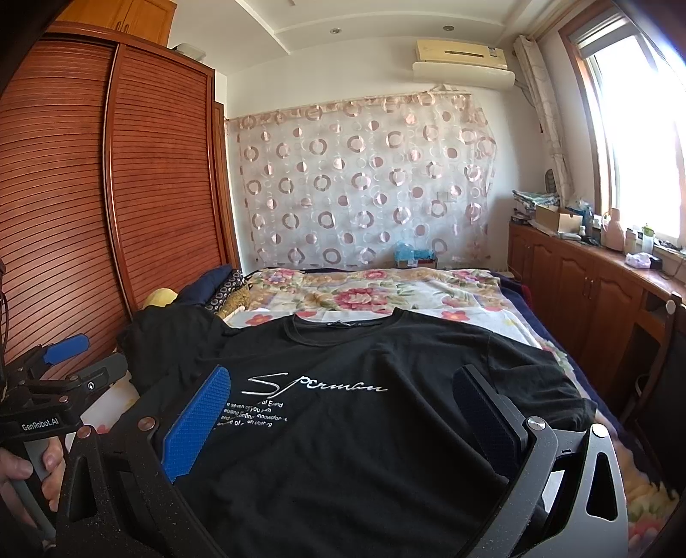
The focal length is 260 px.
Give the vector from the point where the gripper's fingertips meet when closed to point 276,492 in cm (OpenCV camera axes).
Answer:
(-5.3, 12.5, 4.2)

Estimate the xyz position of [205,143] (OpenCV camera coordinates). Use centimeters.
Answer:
(-71.8, -81.2, 112.3)

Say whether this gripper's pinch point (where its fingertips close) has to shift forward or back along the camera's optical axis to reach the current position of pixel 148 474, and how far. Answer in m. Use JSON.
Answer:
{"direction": "back", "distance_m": 0.087}

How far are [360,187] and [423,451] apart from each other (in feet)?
6.723

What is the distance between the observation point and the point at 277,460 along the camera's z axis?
20.6 centimetres

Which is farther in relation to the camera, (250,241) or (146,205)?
(250,241)

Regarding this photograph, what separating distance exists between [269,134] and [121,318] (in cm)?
191.1

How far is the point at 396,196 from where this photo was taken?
1.969 m

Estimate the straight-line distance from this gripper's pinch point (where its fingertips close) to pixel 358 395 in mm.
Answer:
177

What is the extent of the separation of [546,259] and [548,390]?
155.6 cm

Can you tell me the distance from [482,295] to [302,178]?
1.648 metres

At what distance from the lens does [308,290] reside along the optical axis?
4.384 ft

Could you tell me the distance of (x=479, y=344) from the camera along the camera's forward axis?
335 mm

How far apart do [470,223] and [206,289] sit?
1992 millimetres

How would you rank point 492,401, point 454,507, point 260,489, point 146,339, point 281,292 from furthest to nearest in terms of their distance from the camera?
point 281,292 → point 146,339 → point 260,489 → point 454,507 → point 492,401

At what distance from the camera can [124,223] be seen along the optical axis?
2.330ft

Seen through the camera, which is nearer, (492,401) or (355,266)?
(492,401)

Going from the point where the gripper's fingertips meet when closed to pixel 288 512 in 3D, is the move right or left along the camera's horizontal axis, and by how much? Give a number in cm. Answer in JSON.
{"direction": "left", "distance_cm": 4.1}

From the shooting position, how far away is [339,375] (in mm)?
324

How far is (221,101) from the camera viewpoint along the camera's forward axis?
1.798m

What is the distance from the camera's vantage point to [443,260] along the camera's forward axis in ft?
6.654

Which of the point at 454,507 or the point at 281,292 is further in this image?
the point at 281,292

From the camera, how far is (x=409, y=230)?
6.712 ft

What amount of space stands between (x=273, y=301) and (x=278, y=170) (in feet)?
4.521

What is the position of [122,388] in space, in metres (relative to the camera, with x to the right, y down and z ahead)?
(-0.344, 0.147, 0.299)

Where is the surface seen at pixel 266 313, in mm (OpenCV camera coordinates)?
(-155, 36, 544)

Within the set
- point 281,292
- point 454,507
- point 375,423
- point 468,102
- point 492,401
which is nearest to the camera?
point 492,401
